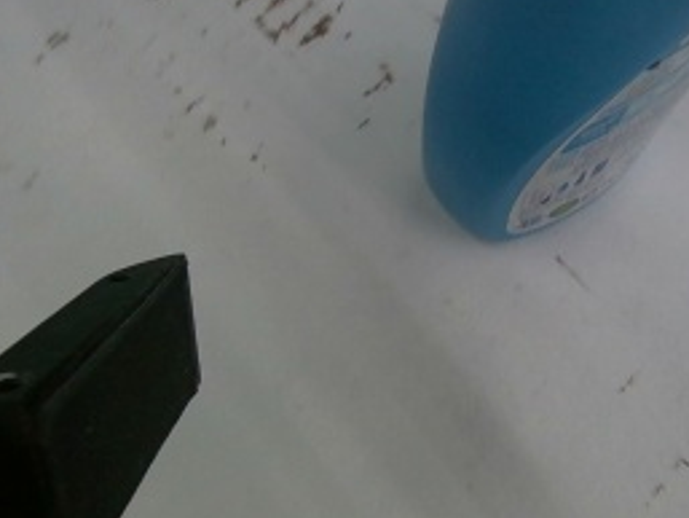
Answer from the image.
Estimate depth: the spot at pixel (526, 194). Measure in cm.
Approximately 15 centimetres
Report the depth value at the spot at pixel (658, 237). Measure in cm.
Approximately 19 centimetres
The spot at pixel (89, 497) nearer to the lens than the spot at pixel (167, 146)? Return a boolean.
True
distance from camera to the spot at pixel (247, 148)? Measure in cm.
Approximately 22 centimetres
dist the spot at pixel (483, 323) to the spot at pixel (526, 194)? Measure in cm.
Approximately 5 centimetres
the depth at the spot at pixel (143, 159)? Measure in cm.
Approximately 22 centimetres
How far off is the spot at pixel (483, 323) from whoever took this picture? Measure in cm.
Approximately 19 centimetres
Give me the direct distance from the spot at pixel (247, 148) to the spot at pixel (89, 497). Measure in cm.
Approximately 16 centimetres
